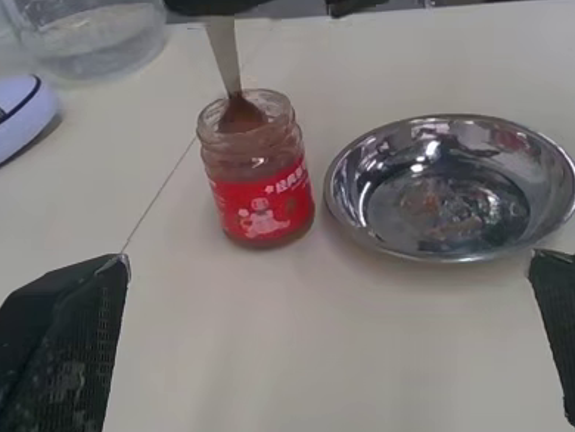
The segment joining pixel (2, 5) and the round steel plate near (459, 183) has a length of 537 mm.
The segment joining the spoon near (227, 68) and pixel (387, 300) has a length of 145 mm.
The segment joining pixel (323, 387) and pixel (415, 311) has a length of 62 mm.
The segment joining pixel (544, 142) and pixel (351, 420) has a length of 200 mm.
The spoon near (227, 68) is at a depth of 303 mm.
